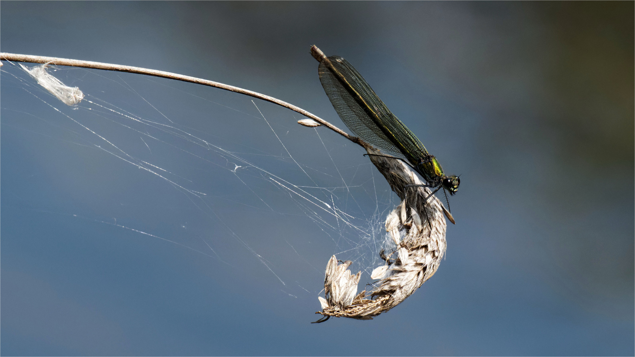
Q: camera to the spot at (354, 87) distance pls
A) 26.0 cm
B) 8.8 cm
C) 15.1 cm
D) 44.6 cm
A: B) 8.8 cm
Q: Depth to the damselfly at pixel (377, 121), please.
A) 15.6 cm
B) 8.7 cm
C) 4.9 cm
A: B) 8.7 cm
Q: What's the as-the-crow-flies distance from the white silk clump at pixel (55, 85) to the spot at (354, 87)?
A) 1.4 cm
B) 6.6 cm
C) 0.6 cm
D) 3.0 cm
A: B) 6.6 cm
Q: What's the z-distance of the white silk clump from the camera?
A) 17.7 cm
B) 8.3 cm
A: B) 8.3 cm
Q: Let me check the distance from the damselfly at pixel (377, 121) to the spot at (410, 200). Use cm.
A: 2.0 cm
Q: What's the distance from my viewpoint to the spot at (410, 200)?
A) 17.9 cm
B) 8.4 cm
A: B) 8.4 cm
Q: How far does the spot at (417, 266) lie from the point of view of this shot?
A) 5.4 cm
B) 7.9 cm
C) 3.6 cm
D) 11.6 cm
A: B) 7.9 cm
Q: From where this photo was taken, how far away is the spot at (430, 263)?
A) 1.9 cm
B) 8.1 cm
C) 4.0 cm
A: B) 8.1 cm
